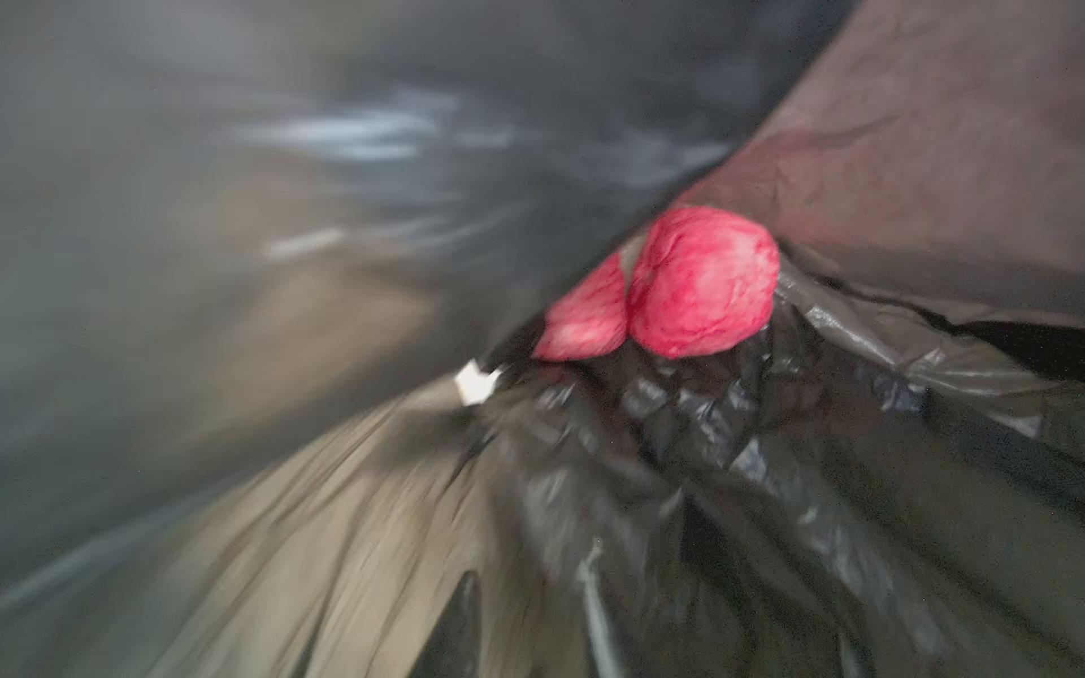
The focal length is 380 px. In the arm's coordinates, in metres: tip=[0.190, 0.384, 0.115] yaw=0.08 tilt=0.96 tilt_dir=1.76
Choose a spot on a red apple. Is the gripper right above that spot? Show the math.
Red apple: pixel (704, 281)
Spot straight below the gripper: (567, 576)
Gap right in the picture ≈ 0.071 m
Gap up in the picture ≈ 0.114 m
Picture right, in the arm's axes = (cos(yaw), sin(yaw)) = (cos(0.08), sin(0.08)) = (0.997, 0.080)
Picture up, in the arm's axes = (-sin(yaw), cos(yaw)) = (-0.080, 0.997)
Move = gap right · picture right + gap up · picture up = 0.071 · (0.997, 0.080) + 0.114 · (-0.080, 0.997) = (0.062, 0.119) m
Target = tip + move = (0.190, 0.384) + (0.062, 0.119) = (0.252, 0.503) m
Length of the move = √(0.062² + 0.119²) = 0.134 m
Lined up (within 0.02 m)? 0.134 ≥ 0.02, so no
